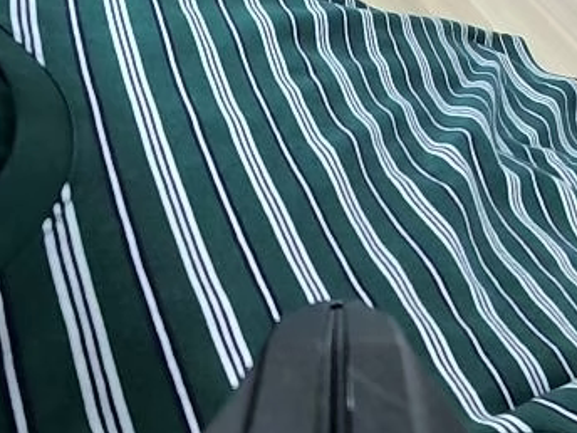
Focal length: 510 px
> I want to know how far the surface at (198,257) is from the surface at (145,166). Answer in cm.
Just about 4.5 cm.
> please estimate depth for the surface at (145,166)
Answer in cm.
Roughly 20.0 cm.
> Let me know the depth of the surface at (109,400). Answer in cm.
About 13.8 cm from the camera.
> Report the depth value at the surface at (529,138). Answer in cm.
It's about 34.6 cm away.
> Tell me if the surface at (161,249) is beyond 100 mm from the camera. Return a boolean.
True
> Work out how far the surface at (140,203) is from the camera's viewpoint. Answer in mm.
187 mm or so.
